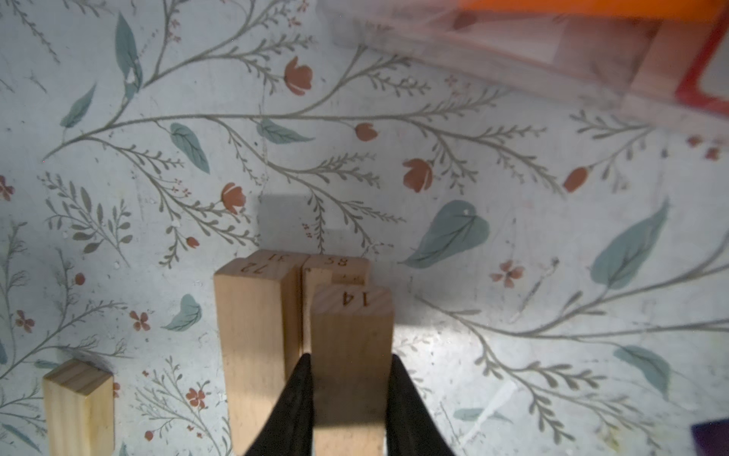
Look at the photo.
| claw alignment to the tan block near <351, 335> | 0.0 in right and 1.0 in up |
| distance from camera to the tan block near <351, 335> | 2.9 in |
